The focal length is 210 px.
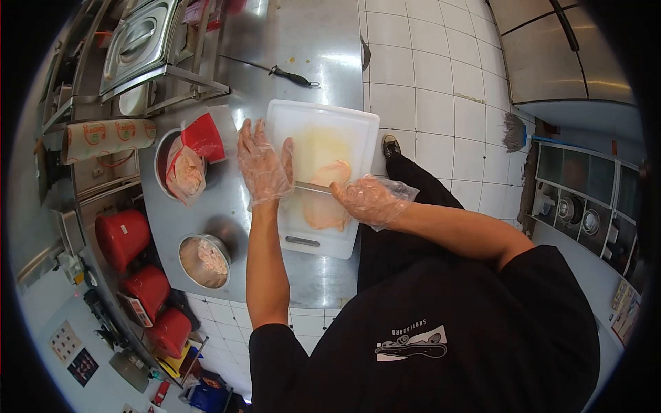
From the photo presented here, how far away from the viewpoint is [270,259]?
375mm

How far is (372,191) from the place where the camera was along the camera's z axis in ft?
1.276

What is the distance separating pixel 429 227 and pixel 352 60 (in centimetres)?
38.9

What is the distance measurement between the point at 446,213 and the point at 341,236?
26.0 centimetres

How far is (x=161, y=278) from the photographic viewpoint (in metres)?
1.485

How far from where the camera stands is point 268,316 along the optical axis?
34.8cm

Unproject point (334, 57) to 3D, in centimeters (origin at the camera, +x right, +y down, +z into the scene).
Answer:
(1.0, -34.6, 38.5)

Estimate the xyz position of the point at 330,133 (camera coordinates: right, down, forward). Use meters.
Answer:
(0.000, -0.162, 0.421)

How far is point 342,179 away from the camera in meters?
0.459

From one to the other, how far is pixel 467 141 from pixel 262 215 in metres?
1.481

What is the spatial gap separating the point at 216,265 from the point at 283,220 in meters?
0.251

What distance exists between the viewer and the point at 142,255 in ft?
4.656

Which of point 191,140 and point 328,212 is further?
point 328,212

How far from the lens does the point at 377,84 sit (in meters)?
1.150

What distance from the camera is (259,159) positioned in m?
0.389

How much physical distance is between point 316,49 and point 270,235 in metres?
0.427

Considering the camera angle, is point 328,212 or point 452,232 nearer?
point 452,232

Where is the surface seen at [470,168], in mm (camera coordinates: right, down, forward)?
(1019, -308, 1272)

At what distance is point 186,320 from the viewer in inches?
64.98

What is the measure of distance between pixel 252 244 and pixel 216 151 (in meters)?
0.230
